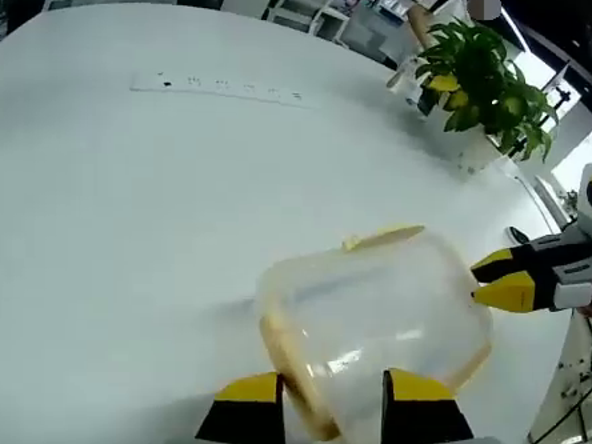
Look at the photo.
(1) Which is farther away in this picture, pixel <271, 247> or the white counter at <116, 220>?
Solution: Pixel <271, 247>
(2) From where this photo was taken, how far away is pixel <520, 35> in mm? No need to be exact.
Solution: About 3406 millimeters
(3) Am I right that pixel <539, 390> is closer to the camera than pixel <150, 322>, or not? Reply YES or NO.
Solution: NO
